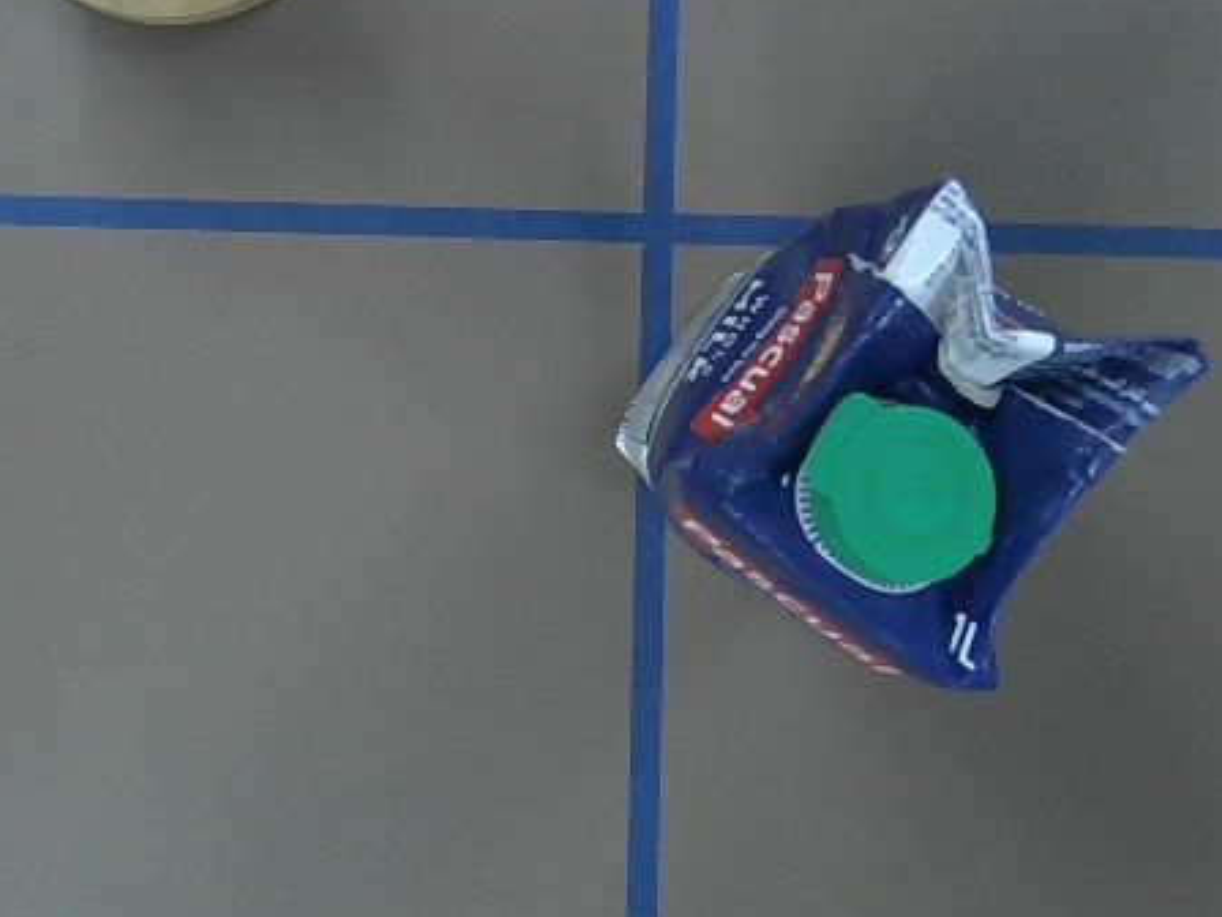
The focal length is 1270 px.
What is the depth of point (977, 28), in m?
0.416
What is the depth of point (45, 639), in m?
0.408
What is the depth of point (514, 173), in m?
0.415
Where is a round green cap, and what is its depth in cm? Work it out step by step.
Location: (904, 495)
Opposite edges: (803, 476), (992, 518)
Span in pixels = √((992 − 803)² + (518 − 476)²) = 194 px
True span ≈ 3.4 cm
Depth = focal length × true span ÷ span in pixels = 1270 × 3.4 ÷ 194 = 22.3 cm
